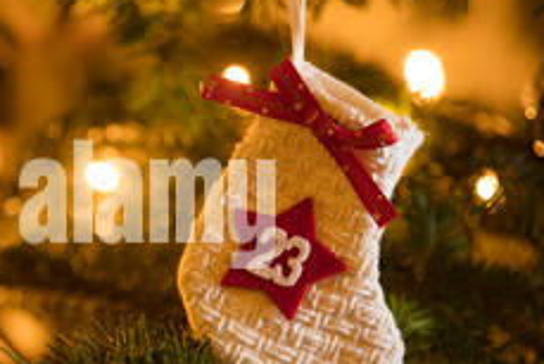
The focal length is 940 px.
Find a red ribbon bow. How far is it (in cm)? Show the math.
Pixel: (317, 122)
Opposite edges: (212, 74), (397, 212)
Size in the image = sqrt((397 - 212)^2 + (212 - 74)^2) = 231 px
Actual size: about 7.0 cm
Distance = focal length * actual size / size in the image = 940 * 7.0 / 231 = 28.5 cm
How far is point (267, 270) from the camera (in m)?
0.283
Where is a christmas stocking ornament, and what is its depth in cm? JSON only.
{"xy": [302, 250], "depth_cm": 28.2}
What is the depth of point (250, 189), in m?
0.292
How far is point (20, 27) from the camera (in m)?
0.532
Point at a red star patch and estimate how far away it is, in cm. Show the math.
Pixel: (281, 255)
Opposite edges: (241, 241), (336, 274)
Size in the image = sqrt((336 - 241)^2 + (274 - 241)^2) = 101 px
Actual size: about 3.0 cm
Distance = focal length * actual size / size in the image = 940 * 3.0 / 101 = 27.9 cm
